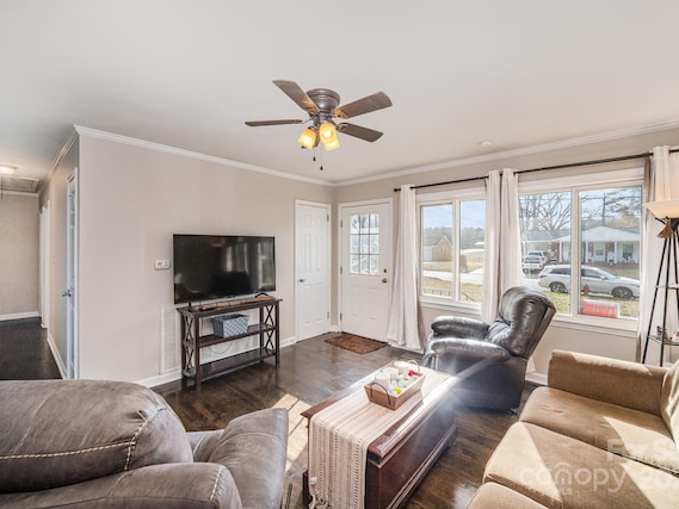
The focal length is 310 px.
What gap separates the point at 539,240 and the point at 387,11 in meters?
2.92

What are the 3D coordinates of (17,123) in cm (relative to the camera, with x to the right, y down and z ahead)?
(-281, -114, 281)

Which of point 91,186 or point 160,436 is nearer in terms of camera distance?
point 160,436

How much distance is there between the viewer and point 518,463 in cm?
135

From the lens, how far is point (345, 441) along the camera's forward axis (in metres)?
1.57

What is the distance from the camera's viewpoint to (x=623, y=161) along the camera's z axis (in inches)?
111

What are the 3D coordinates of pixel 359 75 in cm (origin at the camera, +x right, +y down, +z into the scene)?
(13, -113, 197)

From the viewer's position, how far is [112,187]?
304 centimetres

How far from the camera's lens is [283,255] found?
179 inches

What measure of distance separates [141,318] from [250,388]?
1.31m

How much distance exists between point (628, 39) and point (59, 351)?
19.7 feet

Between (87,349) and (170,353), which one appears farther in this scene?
(170,353)

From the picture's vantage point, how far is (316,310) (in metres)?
5.02

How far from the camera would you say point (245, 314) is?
4.10 metres

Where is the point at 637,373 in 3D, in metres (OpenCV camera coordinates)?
(1.77, 0.71, 1.80)

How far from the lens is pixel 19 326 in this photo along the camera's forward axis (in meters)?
5.65

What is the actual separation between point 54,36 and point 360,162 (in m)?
2.92

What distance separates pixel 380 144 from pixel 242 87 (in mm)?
1587

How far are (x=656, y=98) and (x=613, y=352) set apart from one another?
2195mm

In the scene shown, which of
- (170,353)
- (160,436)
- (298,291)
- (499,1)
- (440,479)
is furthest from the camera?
(298,291)

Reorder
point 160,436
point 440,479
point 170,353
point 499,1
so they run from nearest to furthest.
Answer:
point 160,436, point 499,1, point 440,479, point 170,353

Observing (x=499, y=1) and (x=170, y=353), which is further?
(x=170, y=353)

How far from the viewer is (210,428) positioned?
249 cm
